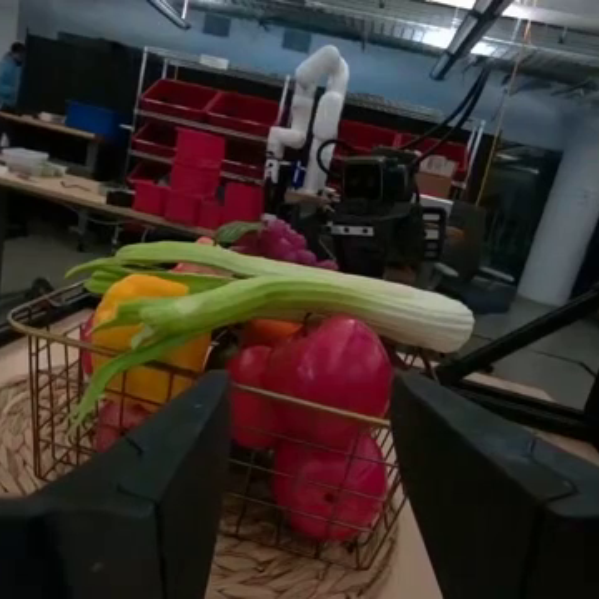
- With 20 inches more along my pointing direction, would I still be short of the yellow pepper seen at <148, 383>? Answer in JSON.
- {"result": false}
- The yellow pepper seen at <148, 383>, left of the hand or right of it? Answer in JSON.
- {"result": "left"}
